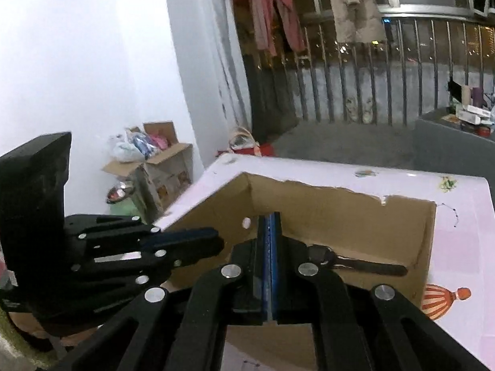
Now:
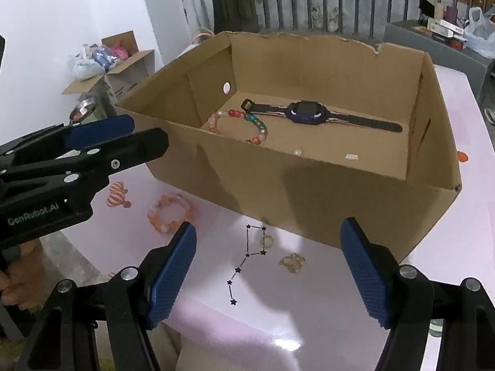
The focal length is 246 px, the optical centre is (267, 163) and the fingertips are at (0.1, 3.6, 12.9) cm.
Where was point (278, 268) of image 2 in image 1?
out of view
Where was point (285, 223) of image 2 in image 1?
[276, 364]
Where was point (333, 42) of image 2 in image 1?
[343, 193]
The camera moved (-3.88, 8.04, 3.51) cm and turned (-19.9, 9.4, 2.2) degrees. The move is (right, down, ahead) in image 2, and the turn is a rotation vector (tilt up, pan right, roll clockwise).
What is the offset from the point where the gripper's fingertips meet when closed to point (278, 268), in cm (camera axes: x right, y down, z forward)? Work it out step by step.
Match in image 1: out of view, so can't triangulate
Depth by eye ≈ 19.9 cm
Right of the camera ≈ 1.0 cm
Down from the camera ≈ 9.0 cm
From the fingertips = (right, down, depth) - fingertips = (1.0, 9.0, 19.9) - (0.1, 3.6, 12.9) = (0.9, 5.4, 7.0) cm
Would the fingertips close on that exact spot? no
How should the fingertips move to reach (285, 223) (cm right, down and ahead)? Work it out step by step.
Match in image 1: (276, 364)
Lens distortion: too large to triangulate
Depth by eye ≈ 20.9 cm
Right of the camera = (x - centre x) * depth / focal length = (285 - 267) * 20.9 / 246 = 1.5 cm
Down from the camera = (y - centre y) * depth / focal length = (223 - 163) * 20.9 / 246 = 5.1 cm
From the fingertips = (right, down, depth) - fingertips = (1.5, 5.1, 20.9) - (0.1, 3.6, 12.9) = (1.4, 1.5, 8.0) cm
Would the fingertips close on that exact spot? no
